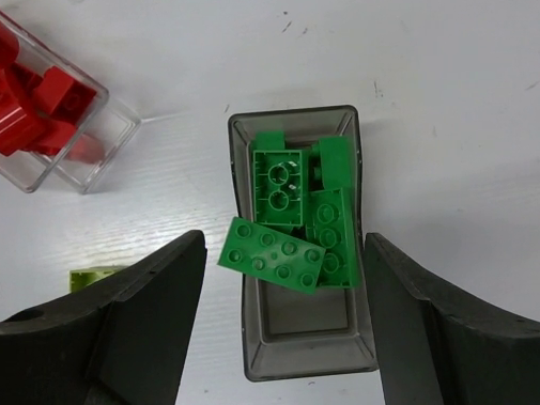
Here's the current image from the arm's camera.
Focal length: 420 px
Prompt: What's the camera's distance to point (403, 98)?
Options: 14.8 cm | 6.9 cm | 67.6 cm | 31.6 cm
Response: 31.6 cm

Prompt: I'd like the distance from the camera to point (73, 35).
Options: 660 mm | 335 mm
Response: 335 mm

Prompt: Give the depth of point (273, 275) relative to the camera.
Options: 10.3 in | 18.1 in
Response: 10.3 in

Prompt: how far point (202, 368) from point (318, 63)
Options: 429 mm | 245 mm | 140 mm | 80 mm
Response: 245 mm

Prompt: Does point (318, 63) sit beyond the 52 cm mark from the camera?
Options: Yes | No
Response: No

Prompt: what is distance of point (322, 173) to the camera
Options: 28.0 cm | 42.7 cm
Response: 28.0 cm

